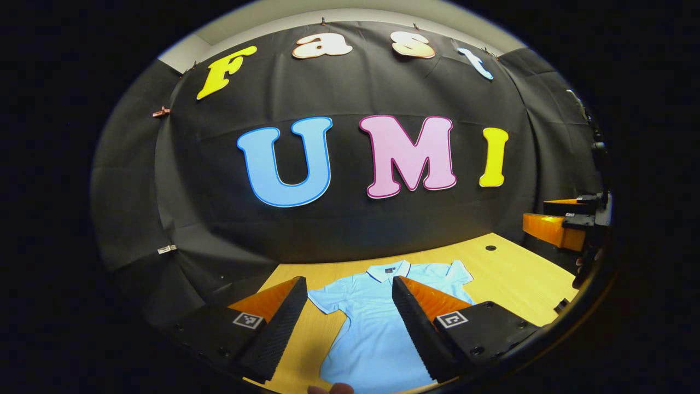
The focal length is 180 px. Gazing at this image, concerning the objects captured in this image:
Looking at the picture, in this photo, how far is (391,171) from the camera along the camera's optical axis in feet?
1.84

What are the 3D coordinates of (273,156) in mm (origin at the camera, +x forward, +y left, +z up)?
(523, 248, 160)

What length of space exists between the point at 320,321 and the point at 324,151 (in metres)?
0.57

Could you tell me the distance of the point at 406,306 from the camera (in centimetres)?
10.1

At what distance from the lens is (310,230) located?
61.5 centimetres

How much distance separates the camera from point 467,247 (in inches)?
24.16

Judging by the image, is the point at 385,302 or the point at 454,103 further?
the point at 454,103

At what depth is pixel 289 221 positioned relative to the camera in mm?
600

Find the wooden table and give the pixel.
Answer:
[509,273]

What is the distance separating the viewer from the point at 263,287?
0.50 metres

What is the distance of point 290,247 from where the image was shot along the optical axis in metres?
0.63

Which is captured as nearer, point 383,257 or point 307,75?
point 307,75

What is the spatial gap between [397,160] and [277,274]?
65.8 centimetres

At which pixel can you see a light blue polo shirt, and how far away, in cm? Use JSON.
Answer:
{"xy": [372, 323], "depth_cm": 32.5}

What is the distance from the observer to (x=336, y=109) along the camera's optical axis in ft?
1.66

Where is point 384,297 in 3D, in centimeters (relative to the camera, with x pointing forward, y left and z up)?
(42.9, -10.4, -32.3)

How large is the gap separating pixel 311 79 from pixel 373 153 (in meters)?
0.38

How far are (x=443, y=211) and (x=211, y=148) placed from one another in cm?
94.0
